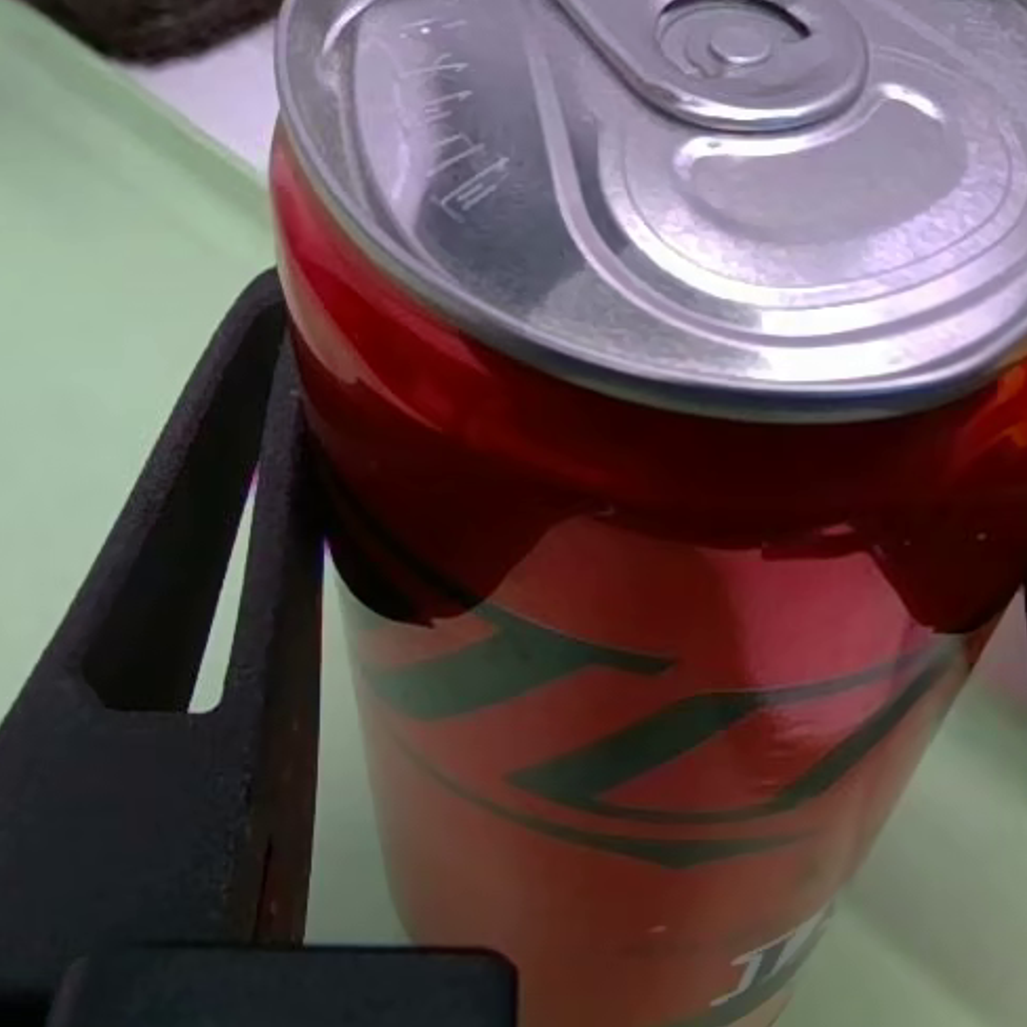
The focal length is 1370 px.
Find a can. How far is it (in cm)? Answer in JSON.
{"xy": [746, 129], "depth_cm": 9.2}
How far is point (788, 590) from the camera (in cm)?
8.9
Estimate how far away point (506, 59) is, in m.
0.098
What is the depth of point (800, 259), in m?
0.085
